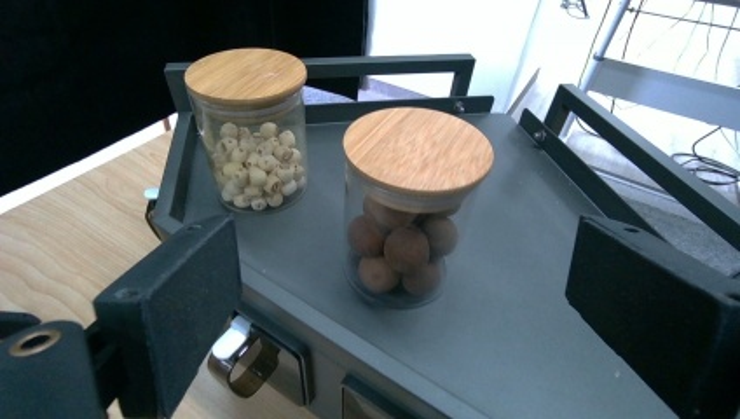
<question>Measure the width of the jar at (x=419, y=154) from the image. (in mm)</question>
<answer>54 millimeters</answer>
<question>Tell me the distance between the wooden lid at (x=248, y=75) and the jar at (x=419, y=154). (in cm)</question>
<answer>10.6 centimeters</answer>
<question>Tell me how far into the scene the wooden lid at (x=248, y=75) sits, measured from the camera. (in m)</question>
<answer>0.199 meters</answer>
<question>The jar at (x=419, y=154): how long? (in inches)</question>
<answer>3.8 inches</answer>
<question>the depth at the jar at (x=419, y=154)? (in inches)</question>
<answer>6.1 inches</answer>
